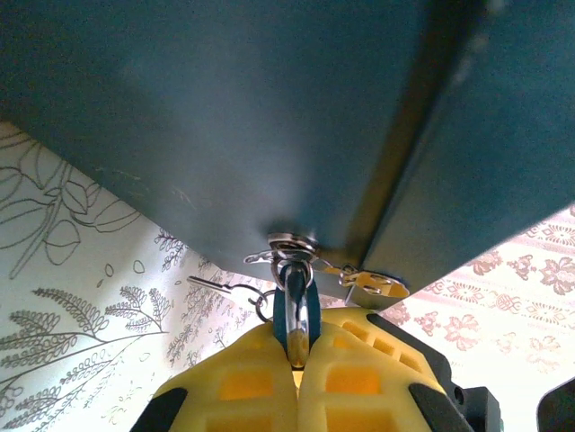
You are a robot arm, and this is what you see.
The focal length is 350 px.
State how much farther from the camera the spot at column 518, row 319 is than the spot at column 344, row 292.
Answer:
around 487 mm
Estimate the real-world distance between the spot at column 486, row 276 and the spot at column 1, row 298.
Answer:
around 707 mm
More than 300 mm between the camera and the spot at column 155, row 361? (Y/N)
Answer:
N
